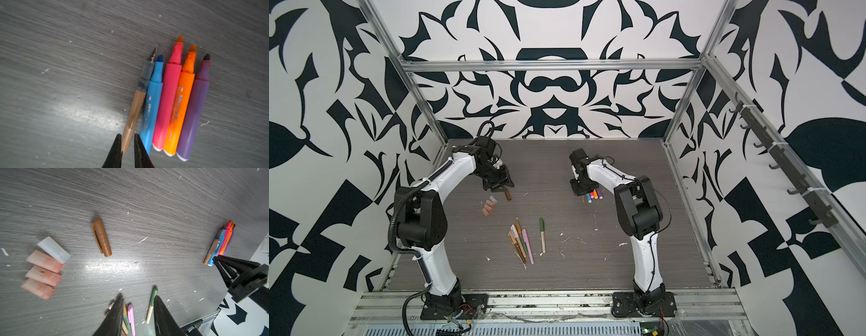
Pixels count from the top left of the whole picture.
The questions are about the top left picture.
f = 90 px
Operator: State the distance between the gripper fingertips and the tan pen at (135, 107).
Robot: 2.9 cm
